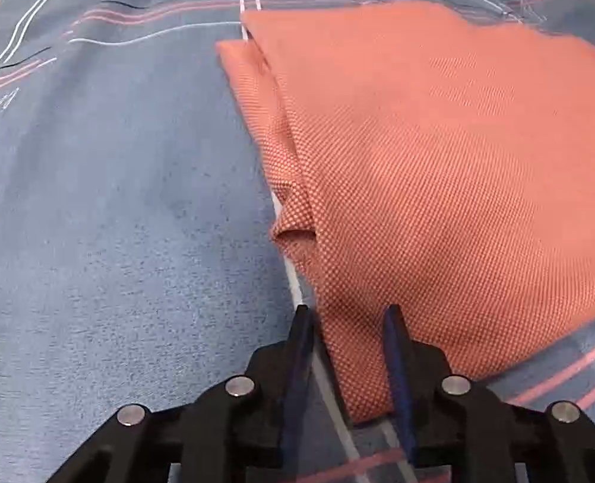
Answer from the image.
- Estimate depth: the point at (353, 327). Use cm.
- 11.3 cm
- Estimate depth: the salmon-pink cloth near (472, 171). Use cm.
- 14.8 cm
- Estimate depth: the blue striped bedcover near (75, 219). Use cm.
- 13.6 cm
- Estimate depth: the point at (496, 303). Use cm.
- 11.6 cm
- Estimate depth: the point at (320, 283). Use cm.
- 11.7 cm
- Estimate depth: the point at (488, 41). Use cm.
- 23.5 cm
